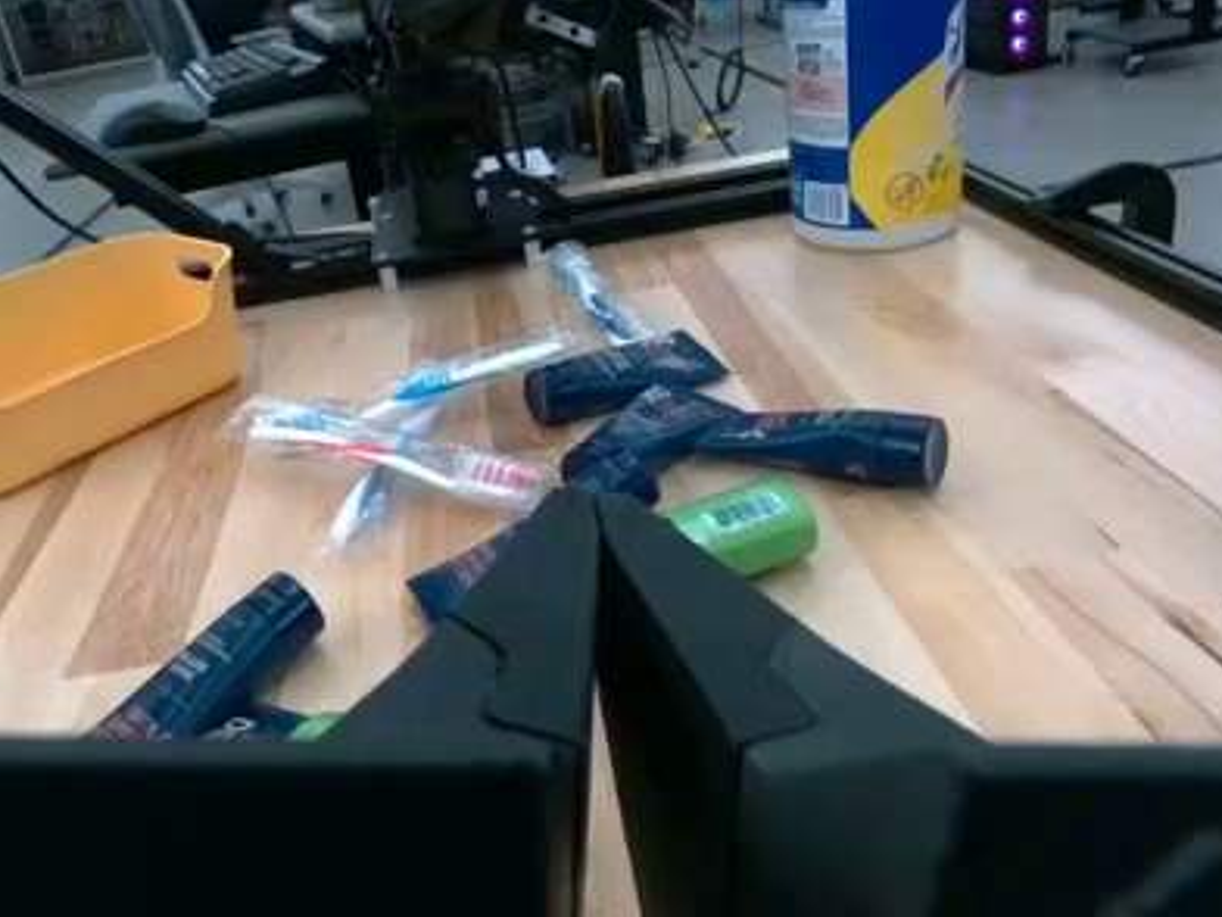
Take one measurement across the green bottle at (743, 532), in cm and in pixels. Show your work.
Physical size ≈ 3.1 cm
Endpoints: (730, 492), (757, 572)
Size in the image = √((757 − 730)² + (572 − 492)²) = 84 px
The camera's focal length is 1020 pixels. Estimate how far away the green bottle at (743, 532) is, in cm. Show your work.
Distance from the camera = focal length × physical size / size in the image = 1020 × 3.1 / 84 = 37.6 cm
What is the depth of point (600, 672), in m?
0.091
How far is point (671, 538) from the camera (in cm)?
9.2
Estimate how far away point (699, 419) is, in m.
0.471
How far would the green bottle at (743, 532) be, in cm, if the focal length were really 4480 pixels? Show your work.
Distance from the camera = focal length × physical size / size in the image = 4480 × 3.1 / 84 = 165.3 cm
